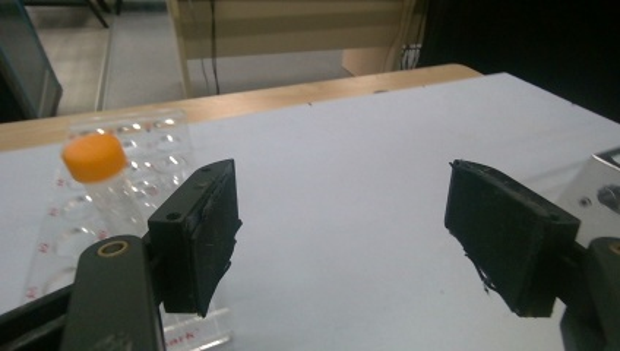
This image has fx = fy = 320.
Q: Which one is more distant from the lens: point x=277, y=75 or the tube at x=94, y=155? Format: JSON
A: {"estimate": "point x=277, y=75"}
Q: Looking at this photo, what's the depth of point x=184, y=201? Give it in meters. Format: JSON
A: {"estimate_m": 0.074}
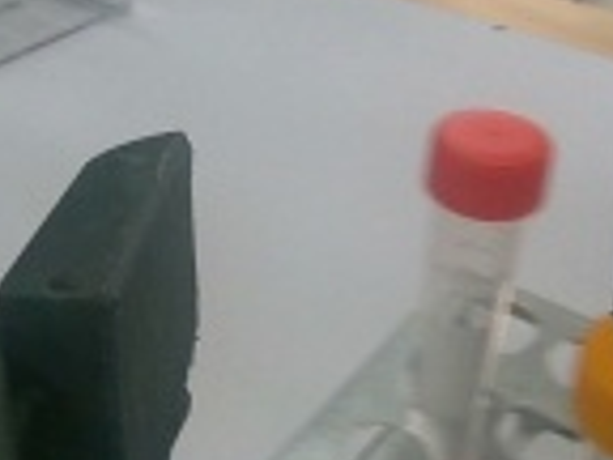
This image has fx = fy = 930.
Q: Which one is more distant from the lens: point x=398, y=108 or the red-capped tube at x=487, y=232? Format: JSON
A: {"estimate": "point x=398, y=108"}
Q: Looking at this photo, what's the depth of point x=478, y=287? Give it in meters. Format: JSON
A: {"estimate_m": 0.165}
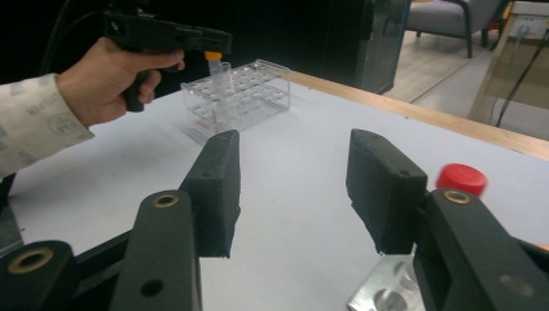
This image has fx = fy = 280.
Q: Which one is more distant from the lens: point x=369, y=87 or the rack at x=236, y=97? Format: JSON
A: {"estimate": "point x=369, y=87"}
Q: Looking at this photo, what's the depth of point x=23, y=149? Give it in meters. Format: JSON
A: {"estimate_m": 0.287}
